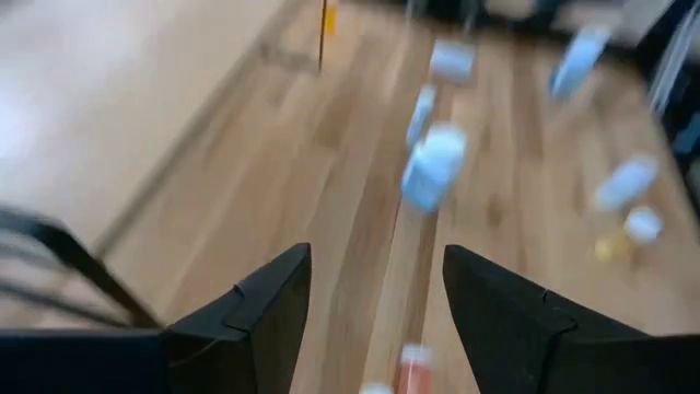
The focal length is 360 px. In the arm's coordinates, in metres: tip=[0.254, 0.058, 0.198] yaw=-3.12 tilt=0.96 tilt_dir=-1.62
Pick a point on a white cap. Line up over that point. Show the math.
White cap: at (645, 222)
Going straight down, the gripper lands at: (336, 377)
Gap right in the image ~ 0.298 m
Gap up in the image ~ 0.134 m
Image right, in the arm's axes = (cos(yaw), sin(yaw)) = (cos(-3.12), sin(-3.12)) = (-1.000, -0.022)
Image up, in the arm's axes = (-sin(yaw), cos(yaw)) = (0.022, -1.000)
Move = gap right * image right + gap up * image up = 0.298 * (-1.000, -0.022) + 0.134 * (0.022, -1.000) = (-0.295, -0.141) m
Goal = tip + move = (0.254, 0.058) + (-0.295, -0.141) = (-0.041, -0.083) m
Length of the move = sqrt((-0.295)**2 + (-0.141)**2) = 0.327 m
Lined up before moving (within 0.02 m)? 0.327 >= 0.02, so no
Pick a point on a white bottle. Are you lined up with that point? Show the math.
White bottle: at (439, 153)
Going straight down, the gripper lands at: (336, 377)
Gap right in the image ~ 0.088 m
Gap up in the image ~ 0.185 m
Image right, in the arm's axes = (cos(yaw), sin(yaw)) = (cos(-3.12), sin(-3.12)) = (-1.000, -0.022)
Image up, in the arm's axes = (-sin(yaw), cos(yaw)) = (0.022, -1.000)
Move = gap right * image right + gap up * image up = 0.088 * (-1.000, -0.022) + 0.185 * (0.022, -1.000) = (-0.084, -0.187) m
Goal = tip + move = (0.254, 0.058) + (-0.084, -0.187) = (0.170, -0.129) m
Length of the move = sqrt((-0.084)**2 + (-0.187)**2) = 0.205 m
Lined up (within 0.02 m)? 0.205 >= 0.02, so no
